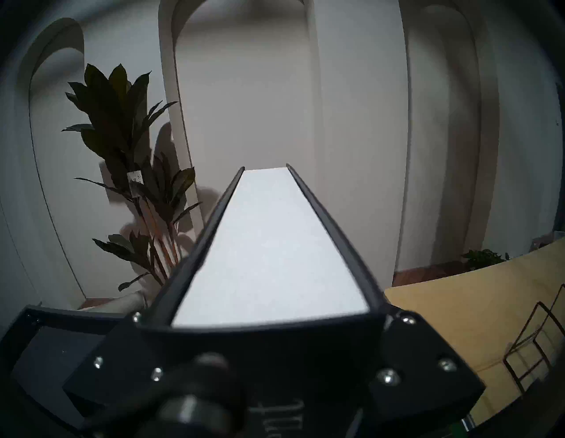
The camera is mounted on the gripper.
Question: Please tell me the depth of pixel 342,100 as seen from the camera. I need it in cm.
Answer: about 107.2 cm

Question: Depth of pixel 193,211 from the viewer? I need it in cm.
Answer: about 129.9 cm

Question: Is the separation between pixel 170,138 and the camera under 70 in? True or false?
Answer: true

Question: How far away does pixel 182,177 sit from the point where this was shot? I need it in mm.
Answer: about 1092 mm

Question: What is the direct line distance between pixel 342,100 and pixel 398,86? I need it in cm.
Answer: about 33.7 cm

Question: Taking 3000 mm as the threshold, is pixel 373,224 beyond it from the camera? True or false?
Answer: false

